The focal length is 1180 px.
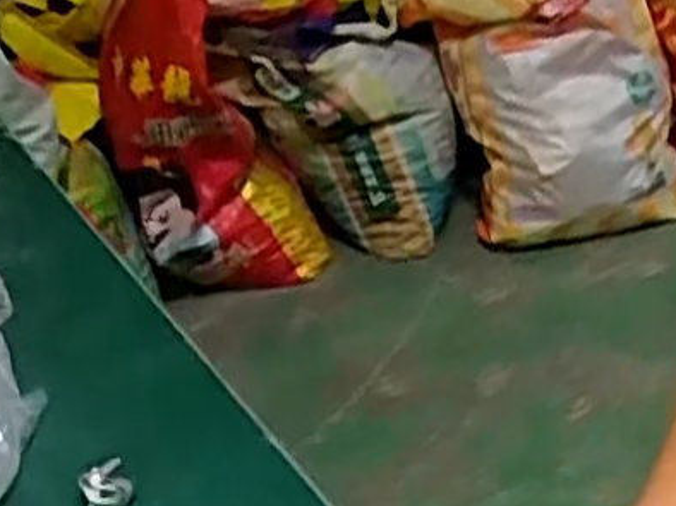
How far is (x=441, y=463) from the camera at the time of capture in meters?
1.52

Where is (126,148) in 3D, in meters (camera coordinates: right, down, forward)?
(-0.310, -0.153, 1.756)

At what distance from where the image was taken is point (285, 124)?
181.9 centimetres

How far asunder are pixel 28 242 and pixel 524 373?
43.47 inches

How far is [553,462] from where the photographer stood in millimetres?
1468

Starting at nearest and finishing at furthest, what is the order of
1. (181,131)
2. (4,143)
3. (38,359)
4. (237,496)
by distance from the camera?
(237,496) < (38,359) < (4,143) < (181,131)

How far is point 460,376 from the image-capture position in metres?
1.66

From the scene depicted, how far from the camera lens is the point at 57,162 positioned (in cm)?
164.1

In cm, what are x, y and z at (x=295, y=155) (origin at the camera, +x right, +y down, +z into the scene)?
(-6.5, -15.1, 185.0)

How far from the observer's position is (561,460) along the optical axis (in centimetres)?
146.7

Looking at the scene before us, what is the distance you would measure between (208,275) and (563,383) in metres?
0.58

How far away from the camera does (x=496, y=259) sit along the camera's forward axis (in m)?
1.85

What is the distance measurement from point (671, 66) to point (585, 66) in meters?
0.16

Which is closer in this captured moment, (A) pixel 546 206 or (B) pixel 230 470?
(B) pixel 230 470

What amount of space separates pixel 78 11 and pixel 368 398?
0.73 metres

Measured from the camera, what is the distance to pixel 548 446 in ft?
4.87

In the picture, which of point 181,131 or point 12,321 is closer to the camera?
point 12,321

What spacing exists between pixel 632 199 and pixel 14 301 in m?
1.35

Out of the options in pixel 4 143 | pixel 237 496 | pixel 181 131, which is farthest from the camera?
pixel 181 131

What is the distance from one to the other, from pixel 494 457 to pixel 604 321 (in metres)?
0.29

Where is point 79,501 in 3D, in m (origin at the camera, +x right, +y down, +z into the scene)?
(-0.097, 0.094, 0.447)

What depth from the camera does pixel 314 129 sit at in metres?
1.85

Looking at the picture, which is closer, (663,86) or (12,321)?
(12,321)
